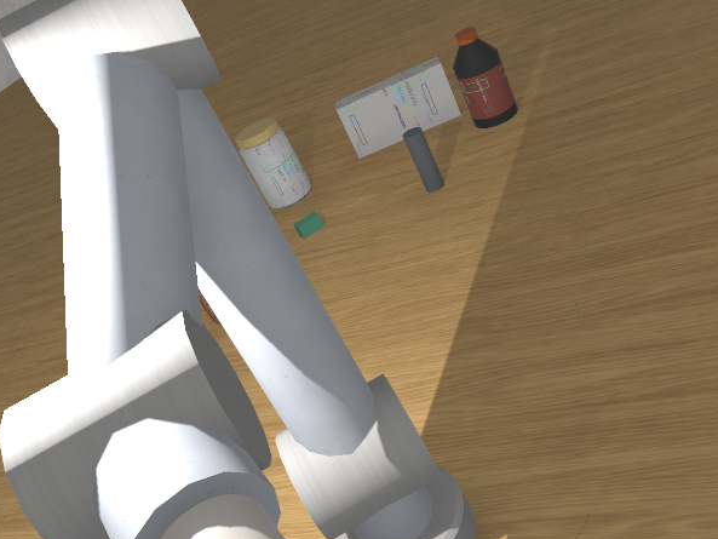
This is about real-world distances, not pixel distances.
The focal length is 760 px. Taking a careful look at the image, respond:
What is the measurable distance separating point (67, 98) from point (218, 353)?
14.1 cm

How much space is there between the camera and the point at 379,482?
1.560 ft

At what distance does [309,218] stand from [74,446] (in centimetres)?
76.7

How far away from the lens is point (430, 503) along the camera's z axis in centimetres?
53.0

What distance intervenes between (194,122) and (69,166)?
73 mm

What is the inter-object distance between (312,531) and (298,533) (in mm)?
13

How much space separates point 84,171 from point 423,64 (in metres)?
0.878

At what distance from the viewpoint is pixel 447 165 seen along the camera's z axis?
104.3cm

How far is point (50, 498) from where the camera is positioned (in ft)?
0.939

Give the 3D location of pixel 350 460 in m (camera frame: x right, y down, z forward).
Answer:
(-0.005, 0.119, 0.473)

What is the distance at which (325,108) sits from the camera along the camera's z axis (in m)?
1.475

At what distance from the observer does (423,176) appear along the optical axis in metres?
0.986

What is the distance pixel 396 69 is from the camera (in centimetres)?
148.3

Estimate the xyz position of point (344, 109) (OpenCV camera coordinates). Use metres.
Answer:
(-0.022, -0.244, 1.150)

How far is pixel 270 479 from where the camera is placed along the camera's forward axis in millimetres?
679

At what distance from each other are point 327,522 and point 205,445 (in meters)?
0.221

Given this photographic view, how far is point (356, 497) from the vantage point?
0.475 metres

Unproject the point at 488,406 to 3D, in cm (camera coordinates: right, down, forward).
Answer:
(10.9, 11.5, 63.9)
